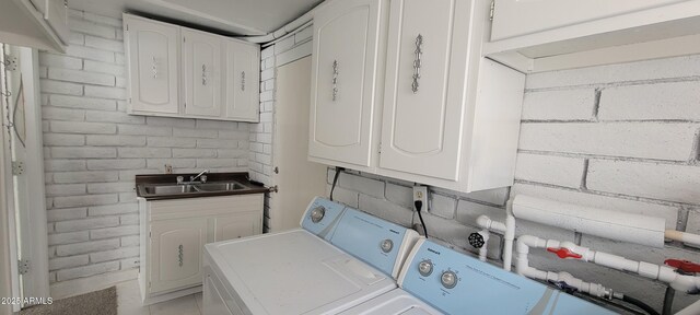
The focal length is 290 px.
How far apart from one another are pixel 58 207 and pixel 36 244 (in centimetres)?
29

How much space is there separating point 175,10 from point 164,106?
736mm

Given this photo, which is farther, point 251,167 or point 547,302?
point 251,167

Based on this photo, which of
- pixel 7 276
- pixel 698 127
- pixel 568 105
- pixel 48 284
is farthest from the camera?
pixel 48 284

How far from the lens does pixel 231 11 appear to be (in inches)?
85.1

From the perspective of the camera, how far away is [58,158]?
2.20 m

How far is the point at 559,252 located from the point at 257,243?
1.21m

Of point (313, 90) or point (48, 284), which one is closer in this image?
point (313, 90)

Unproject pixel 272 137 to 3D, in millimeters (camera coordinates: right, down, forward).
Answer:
(-681, -179, 2568)

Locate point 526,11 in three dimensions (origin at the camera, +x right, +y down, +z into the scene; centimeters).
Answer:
(46, -38, 76)

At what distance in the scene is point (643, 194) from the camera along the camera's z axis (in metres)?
0.83

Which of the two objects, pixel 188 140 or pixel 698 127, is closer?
pixel 698 127

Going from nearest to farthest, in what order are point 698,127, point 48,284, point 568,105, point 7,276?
point 698,127 → point 568,105 → point 7,276 → point 48,284

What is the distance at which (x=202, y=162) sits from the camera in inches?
111

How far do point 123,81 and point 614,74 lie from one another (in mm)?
3080

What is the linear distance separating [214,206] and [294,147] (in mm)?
809

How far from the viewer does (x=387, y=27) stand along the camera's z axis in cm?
113

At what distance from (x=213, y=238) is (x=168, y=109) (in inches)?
43.9

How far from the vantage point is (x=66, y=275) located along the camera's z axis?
2.29m

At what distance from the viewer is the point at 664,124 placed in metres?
0.80

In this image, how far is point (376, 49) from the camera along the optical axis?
3.84 feet

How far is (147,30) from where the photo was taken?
7.27 ft

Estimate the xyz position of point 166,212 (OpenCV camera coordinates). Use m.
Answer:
(-1.35, 0.41, 2.14)
